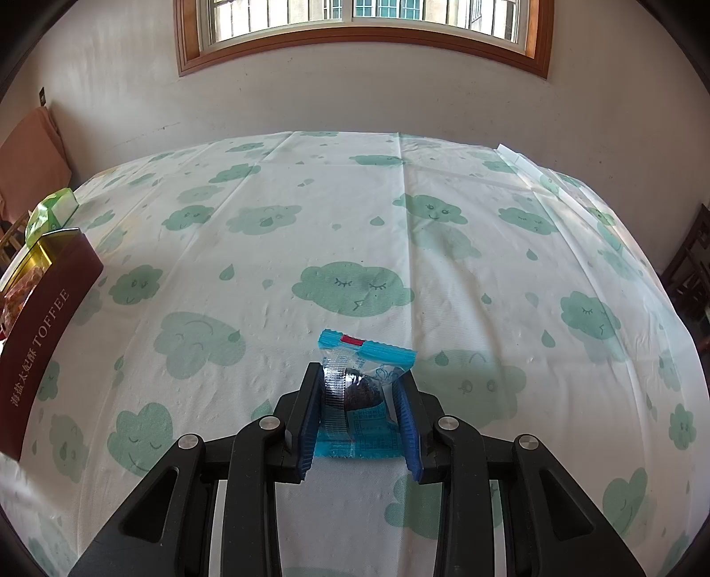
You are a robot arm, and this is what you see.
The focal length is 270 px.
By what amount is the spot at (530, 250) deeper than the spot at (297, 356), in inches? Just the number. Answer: 2.4
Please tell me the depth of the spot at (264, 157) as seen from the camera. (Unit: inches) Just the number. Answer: 12.8
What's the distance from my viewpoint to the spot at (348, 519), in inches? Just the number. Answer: 3.5
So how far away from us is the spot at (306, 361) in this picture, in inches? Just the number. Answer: 5.4
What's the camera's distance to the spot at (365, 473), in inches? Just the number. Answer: 4.0
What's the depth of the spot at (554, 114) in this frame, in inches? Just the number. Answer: 27.1
